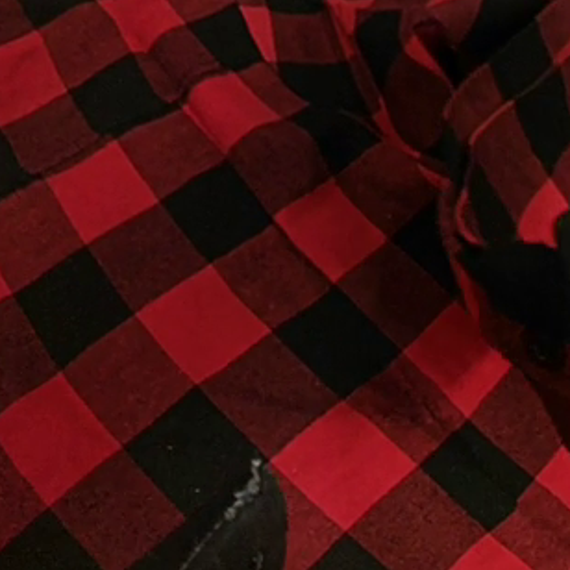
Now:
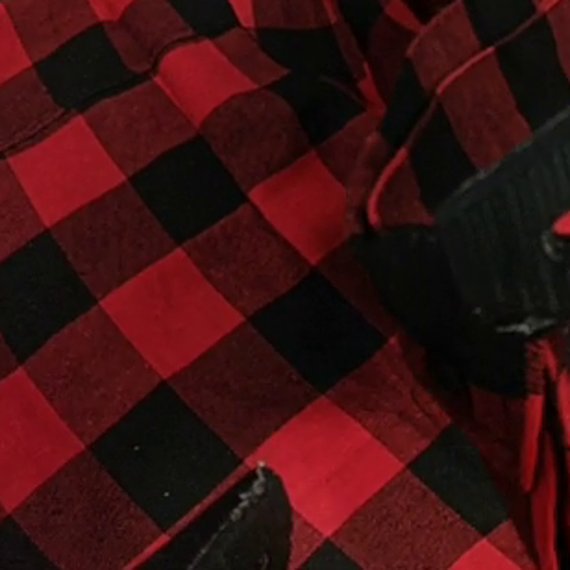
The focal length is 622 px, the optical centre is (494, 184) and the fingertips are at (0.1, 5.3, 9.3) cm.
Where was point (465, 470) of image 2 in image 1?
[472, 471]
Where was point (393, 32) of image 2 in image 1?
[411, 70]
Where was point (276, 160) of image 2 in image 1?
[298, 186]
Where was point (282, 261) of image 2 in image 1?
[304, 279]
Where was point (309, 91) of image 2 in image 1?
[329, 122]
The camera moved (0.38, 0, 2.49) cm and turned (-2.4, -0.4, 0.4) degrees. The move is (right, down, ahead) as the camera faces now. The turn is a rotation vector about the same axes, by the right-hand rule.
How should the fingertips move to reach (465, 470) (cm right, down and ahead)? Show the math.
Same point in image 1: (472, 471)
Lens distortion: large, but it mostly cancels out here
Corrected for the turn = (472, 471) rotated by (2.4, 0.4, -0.4) degrees = (479, 440)
Parallax in y = 440 - 470 = -30 px
Pixels from centre = 440 - 184 = 256 px
Depth = (focal length × move down - pixels from centre × move ahead) / parallax = (622 × 0 - 256 × 2.49) / (-30) = (0 - 637.44) / (-30) = -637.44 / (-30) = 21.2 cm
Right of the camera ≈ -1.1 cm
Down from the camera ≈ 10.5 cm
From the fingertips = (right, down, depth) - fingertips = (-1.1, 10.5, 21.2) - (0.1, 5.3, 9.3) = (-1.2, 5.2, 11.9) cm
Would closing now pinch that exact spot? no
